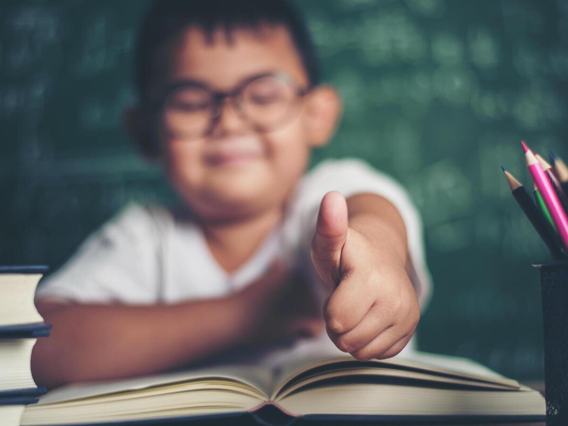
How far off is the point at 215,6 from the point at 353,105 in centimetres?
87

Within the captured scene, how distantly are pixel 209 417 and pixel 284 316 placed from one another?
1.20 ft

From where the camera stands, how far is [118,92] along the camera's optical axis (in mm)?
2064

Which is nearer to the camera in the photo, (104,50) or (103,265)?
(103,265)

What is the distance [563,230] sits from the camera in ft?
1.42

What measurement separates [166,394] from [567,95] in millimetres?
1895

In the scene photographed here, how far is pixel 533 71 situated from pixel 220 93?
131cm

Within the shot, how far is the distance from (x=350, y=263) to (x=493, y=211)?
168 centimetres

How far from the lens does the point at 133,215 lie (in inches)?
53.3

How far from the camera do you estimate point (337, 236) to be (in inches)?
16.8

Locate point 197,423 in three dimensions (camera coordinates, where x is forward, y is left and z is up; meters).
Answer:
(0.59, 0.08, -0.20)

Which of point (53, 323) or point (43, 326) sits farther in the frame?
point (53, 323)

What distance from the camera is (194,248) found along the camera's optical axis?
128 cm

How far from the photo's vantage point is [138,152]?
6.67 feet

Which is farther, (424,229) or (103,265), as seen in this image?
(424,229)

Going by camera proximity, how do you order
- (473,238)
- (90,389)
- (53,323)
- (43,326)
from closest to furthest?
(43,326), (90,389), (53,323), (473,238)

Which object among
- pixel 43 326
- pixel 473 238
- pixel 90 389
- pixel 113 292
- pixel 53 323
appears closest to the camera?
pixel 43 326

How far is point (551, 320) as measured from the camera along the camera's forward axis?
46cm

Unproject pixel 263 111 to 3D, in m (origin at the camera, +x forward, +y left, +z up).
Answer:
(1.22, 0.04, 0.20)

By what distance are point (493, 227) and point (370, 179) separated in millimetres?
1017

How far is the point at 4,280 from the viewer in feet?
1.41

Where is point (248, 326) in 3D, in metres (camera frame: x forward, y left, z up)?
(0.89, 0.05, -0.16)

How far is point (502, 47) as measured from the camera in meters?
2.05
